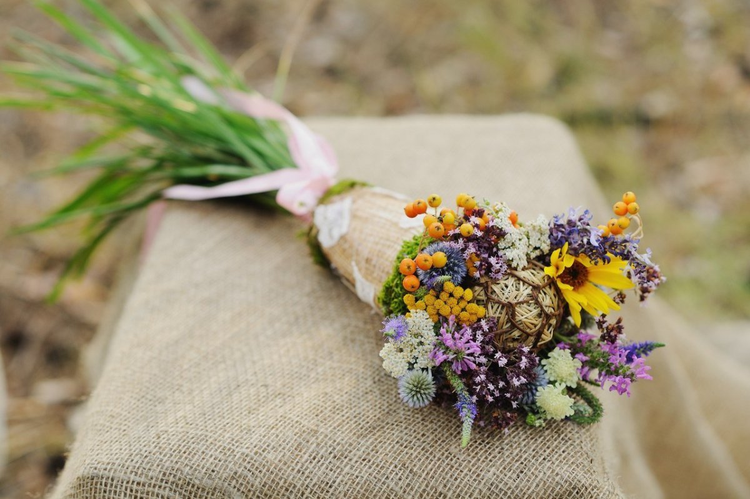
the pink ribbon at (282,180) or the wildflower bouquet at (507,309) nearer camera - The wildflower bouquet
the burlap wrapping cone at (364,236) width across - 2.8 inches
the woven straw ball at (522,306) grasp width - 2.0 inches
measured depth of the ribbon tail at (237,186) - 26.3 inches
